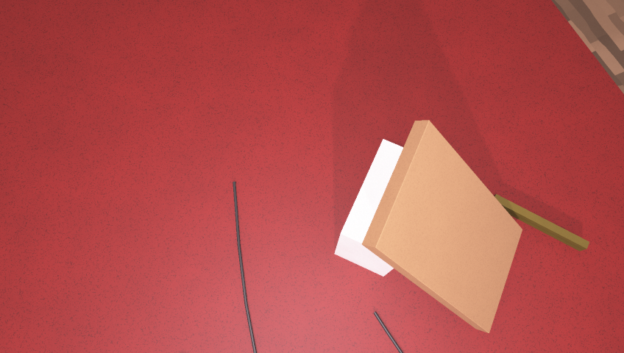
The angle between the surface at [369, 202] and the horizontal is 0 degrees.
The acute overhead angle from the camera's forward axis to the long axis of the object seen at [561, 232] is 61 degrees.
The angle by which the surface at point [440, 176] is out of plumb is 45 degrees.
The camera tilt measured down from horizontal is 71 degrees.
